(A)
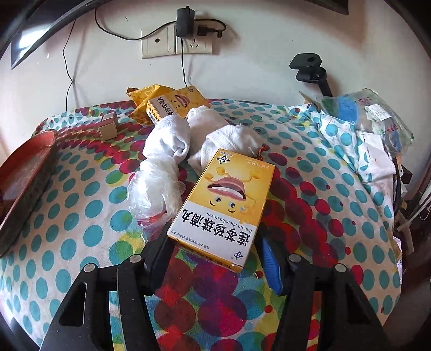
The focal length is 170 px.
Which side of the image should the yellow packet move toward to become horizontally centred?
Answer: Right.
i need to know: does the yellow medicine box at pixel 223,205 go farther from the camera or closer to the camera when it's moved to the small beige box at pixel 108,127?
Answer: Farther.
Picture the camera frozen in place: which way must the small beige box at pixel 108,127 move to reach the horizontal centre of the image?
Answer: Right.
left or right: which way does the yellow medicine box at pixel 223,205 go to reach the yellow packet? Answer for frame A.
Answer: Left.
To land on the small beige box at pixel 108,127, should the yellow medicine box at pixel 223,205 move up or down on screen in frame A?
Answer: Up.
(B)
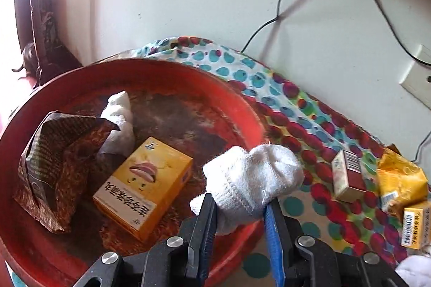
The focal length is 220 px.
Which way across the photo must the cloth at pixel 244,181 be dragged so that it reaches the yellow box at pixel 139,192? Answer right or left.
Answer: Left.
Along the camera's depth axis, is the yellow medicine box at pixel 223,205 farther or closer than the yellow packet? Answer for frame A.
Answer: Closer.
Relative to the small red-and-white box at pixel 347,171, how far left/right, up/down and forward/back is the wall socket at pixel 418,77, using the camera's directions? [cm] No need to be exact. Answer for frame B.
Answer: 17 centimeters right; 14 centimeters up; 2 centimeters forward.
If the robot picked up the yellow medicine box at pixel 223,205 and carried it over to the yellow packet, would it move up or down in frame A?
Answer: Up.
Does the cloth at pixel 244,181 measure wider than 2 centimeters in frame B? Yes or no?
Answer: Yes.
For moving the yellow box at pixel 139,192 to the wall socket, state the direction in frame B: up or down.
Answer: Up.
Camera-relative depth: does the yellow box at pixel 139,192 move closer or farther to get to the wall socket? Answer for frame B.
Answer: Farther.
